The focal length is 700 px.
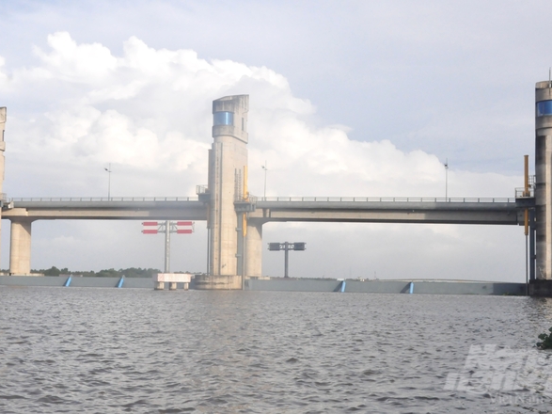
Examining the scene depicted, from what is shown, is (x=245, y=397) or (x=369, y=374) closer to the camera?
(x=245, y=397)

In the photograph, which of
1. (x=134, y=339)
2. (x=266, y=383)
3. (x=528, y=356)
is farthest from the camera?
(x=134, y=339)

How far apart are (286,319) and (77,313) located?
1743cm

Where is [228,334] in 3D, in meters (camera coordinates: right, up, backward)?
(-2.72, -7.36, -40.21)

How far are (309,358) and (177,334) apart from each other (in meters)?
11.9

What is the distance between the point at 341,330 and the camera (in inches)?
1738

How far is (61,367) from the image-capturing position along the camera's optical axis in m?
26.5

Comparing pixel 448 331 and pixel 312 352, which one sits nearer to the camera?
pixel 312 352

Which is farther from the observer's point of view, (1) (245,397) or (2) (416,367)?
(2) (416,367)

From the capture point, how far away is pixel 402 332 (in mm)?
43231

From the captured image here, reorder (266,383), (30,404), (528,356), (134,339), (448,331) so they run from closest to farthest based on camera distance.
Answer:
(30,404)
(266,383)
(528,356)
(134,339)
(448,331)

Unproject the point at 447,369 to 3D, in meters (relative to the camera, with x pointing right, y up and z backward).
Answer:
(6.59, -6.25, -26.97)

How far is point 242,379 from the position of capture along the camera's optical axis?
24.6 meters

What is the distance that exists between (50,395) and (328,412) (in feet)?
27.8

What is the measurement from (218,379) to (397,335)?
1919 cm

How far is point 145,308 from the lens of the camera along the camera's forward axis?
2642 inches

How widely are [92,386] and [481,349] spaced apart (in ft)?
63.7

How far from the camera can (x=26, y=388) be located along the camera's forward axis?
873 inches

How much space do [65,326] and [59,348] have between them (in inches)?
474

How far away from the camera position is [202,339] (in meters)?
37.4

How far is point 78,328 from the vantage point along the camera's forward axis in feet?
140

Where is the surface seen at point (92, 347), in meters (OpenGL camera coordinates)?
(-8.71, -6.68, -32.98)

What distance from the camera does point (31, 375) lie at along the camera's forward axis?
24.4m
